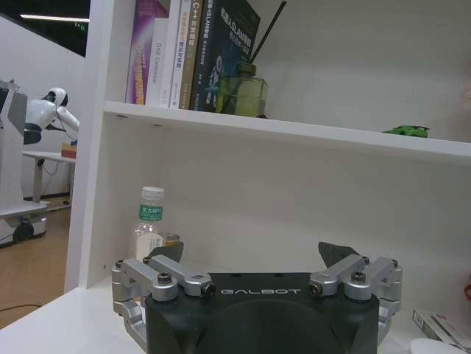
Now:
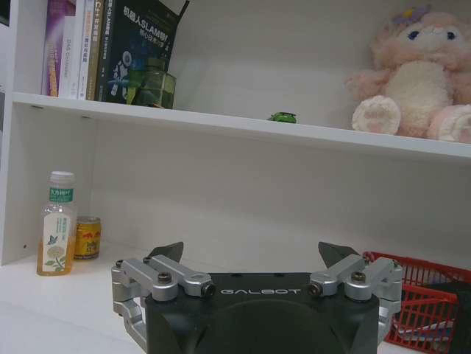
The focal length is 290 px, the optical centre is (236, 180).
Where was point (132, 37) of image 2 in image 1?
[224, 41]
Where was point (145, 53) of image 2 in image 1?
[231, 57]
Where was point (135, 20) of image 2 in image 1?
[227, 22]
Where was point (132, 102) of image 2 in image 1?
[221, 110]
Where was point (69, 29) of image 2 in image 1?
[160, 31]
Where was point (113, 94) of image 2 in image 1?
[207, 102]
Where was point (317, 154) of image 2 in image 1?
[413, 167]
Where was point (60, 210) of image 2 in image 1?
[151, 230]
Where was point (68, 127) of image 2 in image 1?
[143, 136]
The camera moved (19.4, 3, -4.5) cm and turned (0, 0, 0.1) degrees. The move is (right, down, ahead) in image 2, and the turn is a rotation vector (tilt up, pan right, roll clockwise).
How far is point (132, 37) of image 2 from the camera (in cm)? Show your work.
In image 1: (224, 41)
Lens distortion: small
Without the rotation = (224, 41) rotated by (0, 0, -0.1) degrees = (224, 41)
Disparity in x = 224 - 132 = 92 px
Pixels from centre = 224 - 236 = -12 px
Depth = (focal length * move right - pixels from centre * move ahead) / disparity = (290 * 19.4 - (-12) * (-4.5)) / 92 = (5626 - 54) / 92 = 5572 / 92 = 60.6 cm
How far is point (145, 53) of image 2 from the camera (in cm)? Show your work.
In image 1: (231, 57)
Lens distortion: small
Without the rotation = (231, 57) rotated by (0, 0, -0.1) degrees = (231, 57)
Disparity in x = 231 - 145 = 86 px
Pixels from centre = 231 - 236 = -5 px
Depth = (focal length * move right - pixels from centre * move ahead) / disparity = (290 * 19.4 - (-5) * (-4.5)) / 86 = (5626 - 22.5) / 86 = 5603.5 / 86 = 65.2 cm
